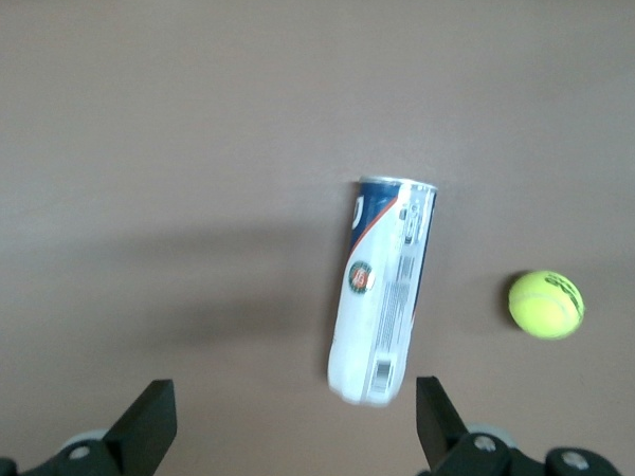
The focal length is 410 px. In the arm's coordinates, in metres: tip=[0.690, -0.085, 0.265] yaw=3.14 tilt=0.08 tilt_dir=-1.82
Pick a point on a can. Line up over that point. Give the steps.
Can: at (395, 207)
Going straight down, the gripper lands at: (305, 281)
Error right in the picture ~ 0.082 m
Error up in the picture ~ 0.075 m
Picture right, in the arm's axes = (cos(yaw), sin(yaw)) = (cos(3.14), sin(3.14)) = (-1.000, 0.002)
Picture up, in the arm's axes = (-sin(yaw), cos(yaw)) = (-0.002, -1.000)
Move = error right * picture right + error up * picture up = 0.082 * (-1.000, 0.002) + 0.075 * (-0.002, -1.000) = (-0.082, -0.075) m
Target = tip + move = (0.690, -0.085) + (-0.082, -0.075) = (0.608, -0.160) m
Length of the move = sqrt((-0.082)**2 + (-0.075)**2) = 0.111 m
Lined up already (within 0.02 m)? 0.111 >= 0.02, so no
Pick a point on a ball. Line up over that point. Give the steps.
Ball: at (545, 301)
Going straight down, the gripper lands at: (305, 281)
Error right in the picture ~ 0.230 m
Error up in the picture ~ -0.017 m
Picture right, in the arm's axes = (cos(yaw), sin(yaw)) = (cos(3.14), sin(3.14)) = (-1.000, 0.002)
Picture up, in the arm's axes = (-sin(yaw), cos(yaw)) = (-0.002, -1.000)
Move = error right * picture right + error up * picture up = 0.230 * (-1.000, 0.002) + (-0.017) * (-0.002, -1.000) = (-0.230, 0.017) m
Target = tip + move = (0.690, -0.085) + (-0.230, 0.017) = (0.460, -0.068) m
Length of the move = sqrt((-0.230)**2 + 0.017**2) = 0.231 m
Lined up already (within 0.02 m)? 0.231 >= 0.02, so no
